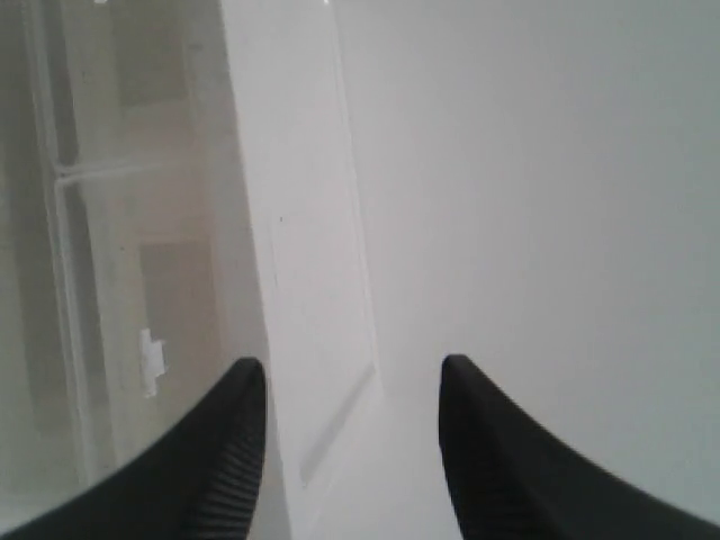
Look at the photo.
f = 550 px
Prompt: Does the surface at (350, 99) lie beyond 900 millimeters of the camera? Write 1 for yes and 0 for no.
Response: 0

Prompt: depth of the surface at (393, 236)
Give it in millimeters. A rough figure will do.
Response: 473 millimeters

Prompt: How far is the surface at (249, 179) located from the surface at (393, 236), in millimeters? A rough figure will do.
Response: 249 millimeters

